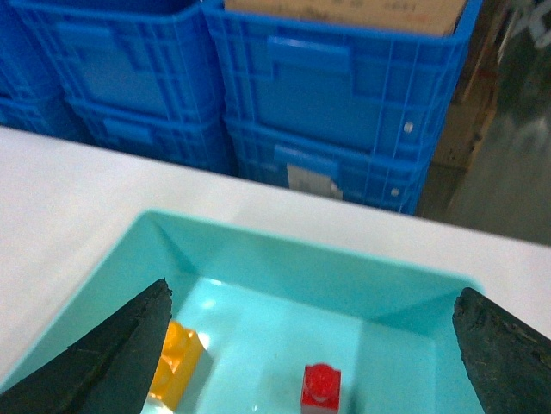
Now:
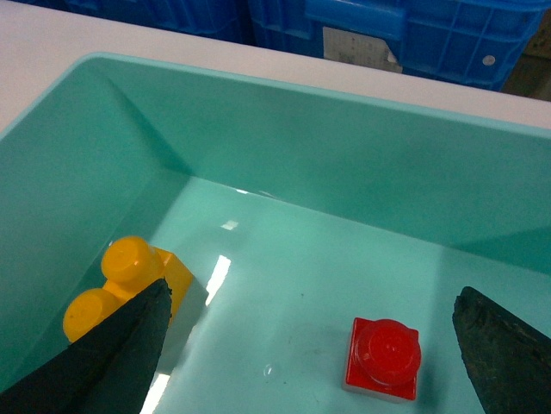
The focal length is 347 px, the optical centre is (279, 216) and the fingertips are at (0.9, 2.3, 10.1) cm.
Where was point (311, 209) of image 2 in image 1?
[280, 298]
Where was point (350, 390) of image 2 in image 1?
[303, 410]
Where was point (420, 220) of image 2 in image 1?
[348, 305]
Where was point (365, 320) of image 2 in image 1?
[309, 365]
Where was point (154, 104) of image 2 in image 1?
[181, 237]
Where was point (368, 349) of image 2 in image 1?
[310, 380]
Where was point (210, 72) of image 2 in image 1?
[219, 223]
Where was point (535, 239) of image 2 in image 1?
[415, 312]
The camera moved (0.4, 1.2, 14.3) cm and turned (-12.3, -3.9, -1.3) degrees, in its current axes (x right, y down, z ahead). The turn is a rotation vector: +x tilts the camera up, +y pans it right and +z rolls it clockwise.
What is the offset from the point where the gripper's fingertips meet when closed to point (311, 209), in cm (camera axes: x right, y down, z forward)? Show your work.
Same point in image 1: (280, 298)
Lens distortion: small
Corrected for the turn = (280, 298) rotated by (12.3, 3.9, 1.3) degrees = (302, 222)
Disparity in y = 222 − 209 = 13 px
Pixels from centre = 222 − 216 = 6 px
Depth = (focal length × move down − pixels from centre × move ahead) / disparity = (347 × 1.2 − 6 × 14.3) / 13 = (416.4 − 85.8) / 13 = 330.6 / 13 = 25.4 cm
Right of the camera = (x − centre x) × depth / focal length = (311 − 279) × 25.4 / 347 = 2.3 cm
Down from the camera = (y − centre y) × depth / focal length = (209 − 216) × 25.4 / 347 = -0.5 cm
Offset = (right, down, depth) − fingertips = (2.3, -0.5, 25.4) − (0.9, 2.3, 10.1) = (1.4, -2.8, 15.3) cm
Between the fingers? no
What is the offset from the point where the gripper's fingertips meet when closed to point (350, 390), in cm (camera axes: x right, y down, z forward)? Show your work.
Same point in image 1: (303, 410)
Lens distortion: small
Corrected for the turn = (303, 410) rotated by (12.3, 3.9, 1.3) degrees = (321, 323)
Disparity in y = 323 − 390 = -67 px
Pixels from centre = 323 − 216 = 107 px
Depth = (focal length × move down − pixels from centre × move ahead) / disparity = (347 × 1.2 − 107 × 14.3) / (-67) = (416.4 − 1530.1) / (-67) = -1113.7 / (-67) = 16.6 cm
Right of the camera = (x − centre x) × depth / focal length = (350 − 279) × 16.6 / 347 = 3.4 cm
Down from the camera = (y − centre y) × depth / focal length = (390 − 216) × 16.6 / 347 = 8.3 cm
Offset = (right, down, depth) − fingertips = (3.4, 8.3, 16.6) − (0.9, 2.3, 10.1) = (2.5, 6.0, 6.5) cm
Between the fingers? no
